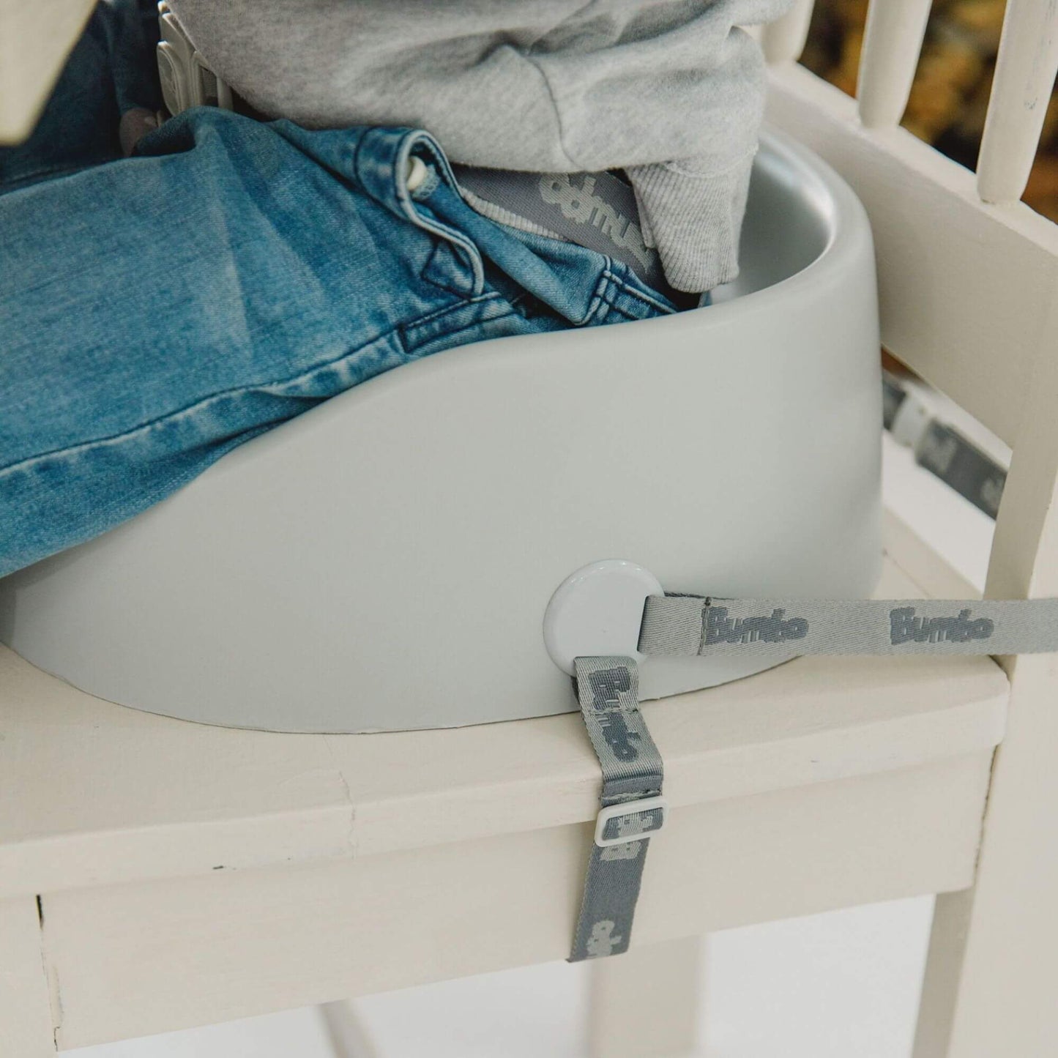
Prompt: real length of the strap hanging down at (618, 803) (centimeters)? Reply in plain English.
Response: Along its longest axis, the strap hanging down at (618, 803) measures 12.7 cm.

Prompt: real length of the strap buckle at (632, 822) (centimeters)? Reply in plain English.
Response: Along its longest axis, the strap buckle at (632, 822) measures 3.4 cm.

Prompt: Tell me the width of the strap hanging down at (618, 803) in the real world. In centimeters, please. Reply in plain English.
Response: From the image, the width of the strap hanging down at (618, 803) is estimated at 2.6 cm.

Prompt: 2.8 cm of clearance, enough for the white plastic knob on seat? Answer yes or no.
Response: no

Prompt: Find the distance between the strap buckle at (632, 822) and the white plastic knob on seat at (598, 611). In centimeters, please. Reply in plain English.
Response: The distance of the strap buckle at (632, 822) from the white plastic knob on seat at (598, 611) is about 9.0 cm.

